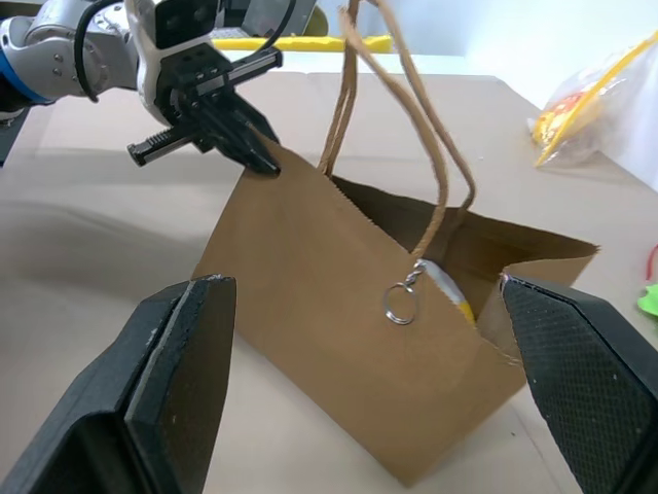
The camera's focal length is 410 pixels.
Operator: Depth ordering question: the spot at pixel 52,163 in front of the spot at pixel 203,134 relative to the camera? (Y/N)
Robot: N
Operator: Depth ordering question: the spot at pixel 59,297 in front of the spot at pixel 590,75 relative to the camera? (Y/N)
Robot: Y
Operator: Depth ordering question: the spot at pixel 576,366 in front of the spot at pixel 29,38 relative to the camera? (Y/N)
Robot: Y
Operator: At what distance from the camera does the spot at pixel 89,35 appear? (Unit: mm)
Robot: It's roughly 270 mm from the lens.
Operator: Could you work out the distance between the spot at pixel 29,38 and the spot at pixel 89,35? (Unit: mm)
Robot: That's roughly 42 mm.
